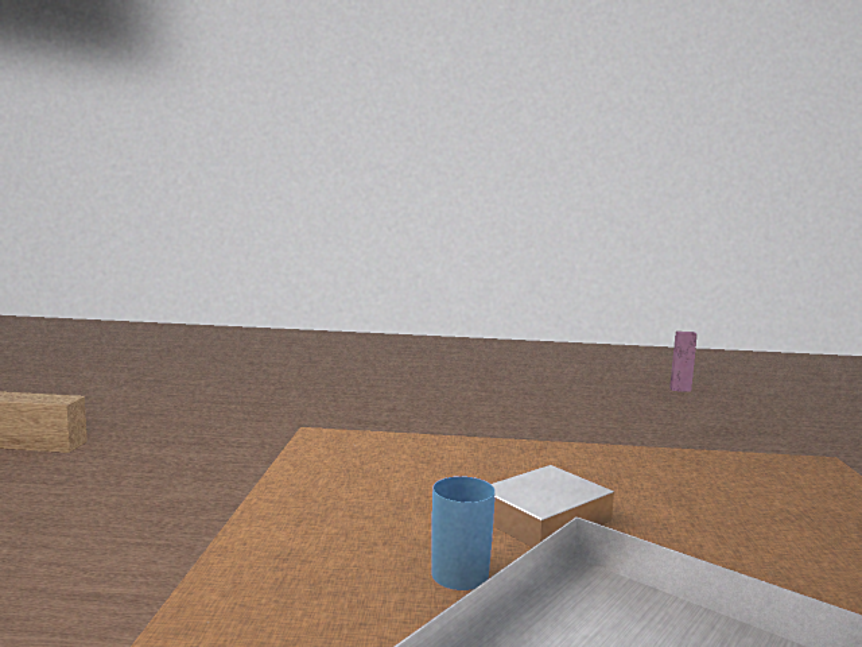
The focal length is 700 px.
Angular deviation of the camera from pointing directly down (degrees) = 79
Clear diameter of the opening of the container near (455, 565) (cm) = 6.7
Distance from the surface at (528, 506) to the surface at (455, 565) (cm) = 15.7
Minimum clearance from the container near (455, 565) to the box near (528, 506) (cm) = 7.8
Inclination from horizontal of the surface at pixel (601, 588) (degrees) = 0
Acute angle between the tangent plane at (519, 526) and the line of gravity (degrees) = 0
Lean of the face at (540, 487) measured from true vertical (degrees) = 90
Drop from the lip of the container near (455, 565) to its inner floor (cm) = 9.8
